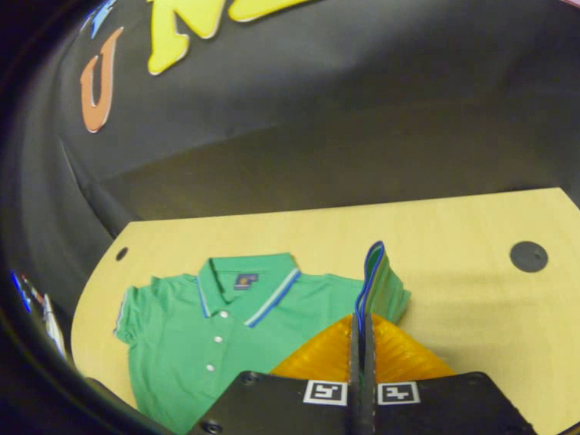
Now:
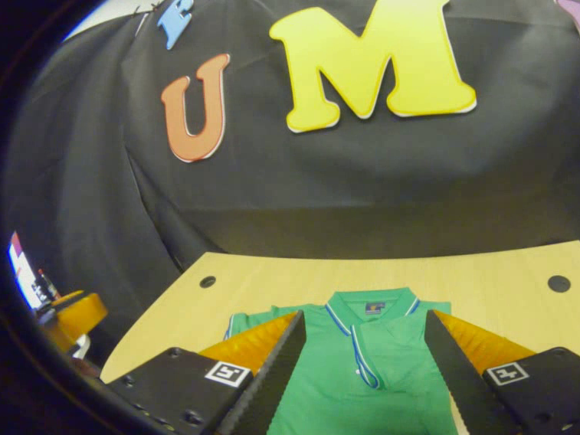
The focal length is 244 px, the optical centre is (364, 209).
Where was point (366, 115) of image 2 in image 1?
[211, 34]
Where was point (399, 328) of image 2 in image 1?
[265, 311]
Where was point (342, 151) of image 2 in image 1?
[193, 80]
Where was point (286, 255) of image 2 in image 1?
[184, 216]
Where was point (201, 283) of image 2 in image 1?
[117, 256]
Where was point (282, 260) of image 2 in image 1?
[181, 223]
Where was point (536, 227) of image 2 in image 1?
[489, 161]
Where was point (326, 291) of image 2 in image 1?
[202, 257]
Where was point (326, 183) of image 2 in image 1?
[184, 124]
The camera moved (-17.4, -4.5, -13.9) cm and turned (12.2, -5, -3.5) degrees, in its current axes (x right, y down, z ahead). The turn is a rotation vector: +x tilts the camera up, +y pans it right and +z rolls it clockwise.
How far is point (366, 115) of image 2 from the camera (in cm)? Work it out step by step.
In image 1: (211, 34)
Lens distortion: too large to triangulate
Depth by eye ~ 39.6 cm
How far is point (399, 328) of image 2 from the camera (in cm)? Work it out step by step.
In image 1: (265, 311)
Lens distortion: too large to triangulate
Depth by eye ~ 36.8 cm
